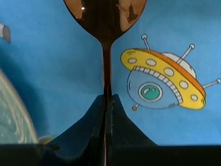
distance from camera to point <111, 112> (centimeters):
11.3
depth to point <119, 80> (centimeters):
15.9
point <26, 57> distance from point <23, 0> (centimeters):
3.7
